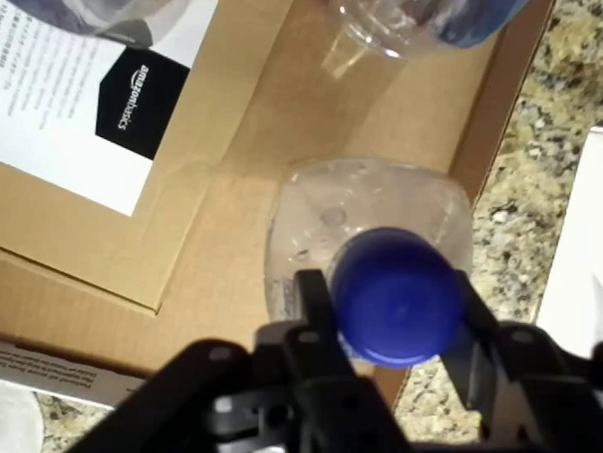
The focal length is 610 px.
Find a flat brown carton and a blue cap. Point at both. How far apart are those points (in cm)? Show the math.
Flat brown carton: at (16, 231), depth ≈ 35.8 cm
Blue cap: at (404, 314), depth ≈ 14.8 cm
Gap in the image plane ≈ 18.7 cm
Depth gap = 35.8 − 14.8 = 21.0 cm
Total distance = √(gap in the image plane² + depth gap²) = √(18.7² + 21.0²) = 28.1 cm
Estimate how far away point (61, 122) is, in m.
0.342
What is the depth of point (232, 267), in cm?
38.7
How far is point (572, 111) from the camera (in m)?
0.370
